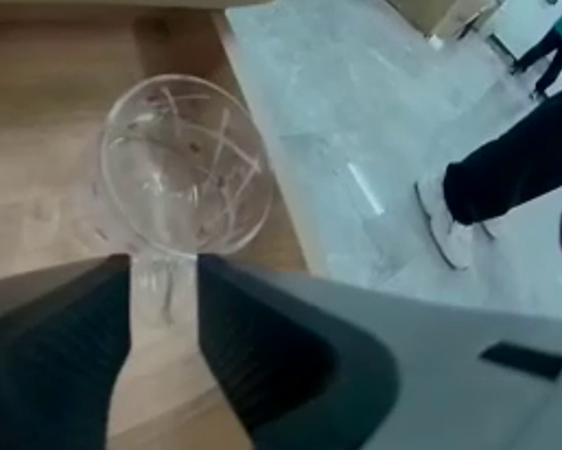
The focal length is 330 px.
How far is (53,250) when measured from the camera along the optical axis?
0.559ft

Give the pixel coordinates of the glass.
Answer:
[184, 164]

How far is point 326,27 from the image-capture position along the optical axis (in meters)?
1.305

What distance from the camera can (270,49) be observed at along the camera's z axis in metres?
0.984

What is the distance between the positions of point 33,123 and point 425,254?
38.95 inches

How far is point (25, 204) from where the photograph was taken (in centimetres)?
16.1

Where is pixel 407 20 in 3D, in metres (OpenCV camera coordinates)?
(1.005, -1.352, 2.132)

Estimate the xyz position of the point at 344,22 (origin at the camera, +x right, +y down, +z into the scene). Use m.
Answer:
(0.365, -0.935, 1.453)

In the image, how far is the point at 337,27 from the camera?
1.377 m

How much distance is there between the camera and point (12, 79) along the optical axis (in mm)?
158

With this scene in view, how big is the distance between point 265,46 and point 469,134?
119.5cm

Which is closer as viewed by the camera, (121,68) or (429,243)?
(121,68)

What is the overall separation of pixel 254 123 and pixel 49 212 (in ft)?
0.457

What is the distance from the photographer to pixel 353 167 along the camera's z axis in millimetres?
948

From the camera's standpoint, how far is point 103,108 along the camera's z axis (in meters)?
0.200

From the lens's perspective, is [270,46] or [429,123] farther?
[429,123]

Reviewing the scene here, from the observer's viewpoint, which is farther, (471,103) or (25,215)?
(471,103)

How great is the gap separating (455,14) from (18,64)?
2.825 metres
